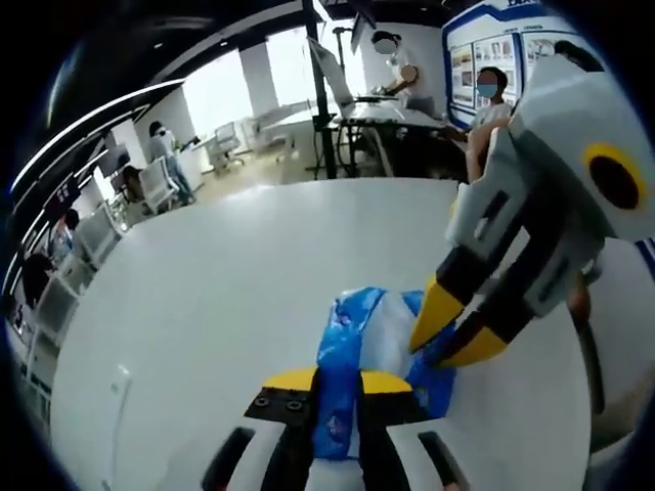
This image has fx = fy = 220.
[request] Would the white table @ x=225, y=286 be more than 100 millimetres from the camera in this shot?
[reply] Yes.
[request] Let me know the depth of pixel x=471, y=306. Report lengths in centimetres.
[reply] 19.0 centimetres.
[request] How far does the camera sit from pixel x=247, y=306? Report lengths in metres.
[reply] 0.229 metres.
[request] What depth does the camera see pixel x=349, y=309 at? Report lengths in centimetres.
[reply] 14.4 centimetres.
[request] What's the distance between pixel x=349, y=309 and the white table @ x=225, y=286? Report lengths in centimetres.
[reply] 19.0 centimetres.
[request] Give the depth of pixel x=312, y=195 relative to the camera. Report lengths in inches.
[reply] 15.1 inches.
